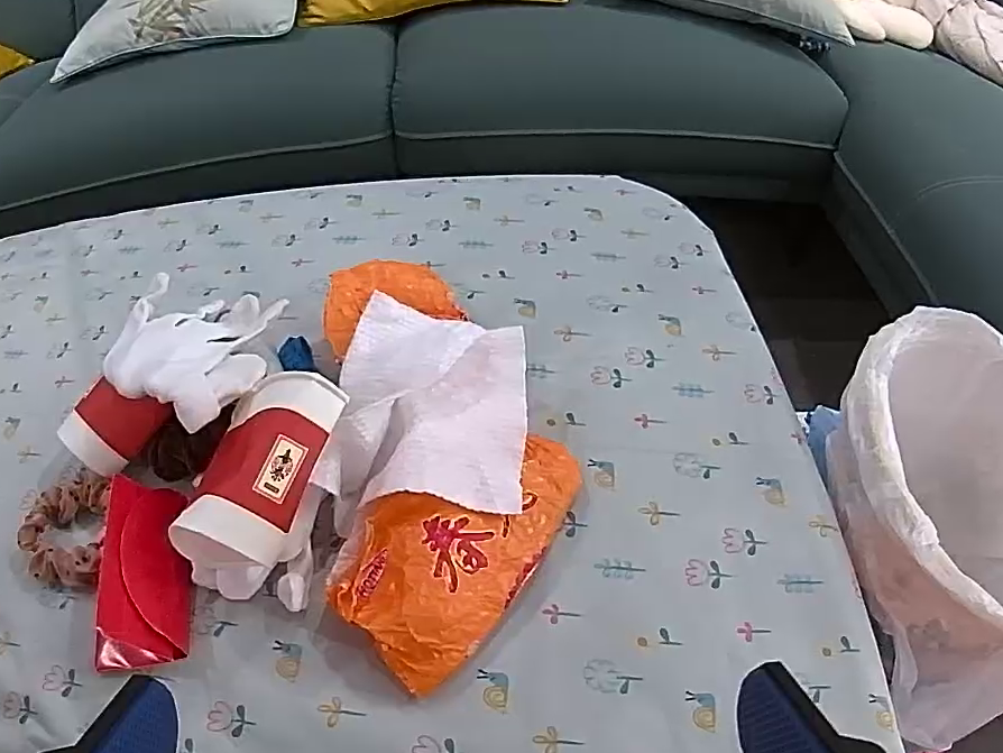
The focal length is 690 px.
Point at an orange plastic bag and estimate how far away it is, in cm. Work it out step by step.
Pixel: (434, 575)
Edges: (409, 491), (514, 597)
Size in the image = √((514 − 409)² + (597 − 491)²) = 149 px
Actual size ≈ 6.9 cm
Depth = focal length × actual size / size in the image = 690 × 6.9 / 149 = 32.0 cm
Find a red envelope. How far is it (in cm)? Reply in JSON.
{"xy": [147, 580], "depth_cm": 30.5}
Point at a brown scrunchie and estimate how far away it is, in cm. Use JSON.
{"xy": [72, 565], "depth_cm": 33.0}
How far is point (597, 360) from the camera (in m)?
0.417
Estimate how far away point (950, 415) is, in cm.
44.0
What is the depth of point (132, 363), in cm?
33.3
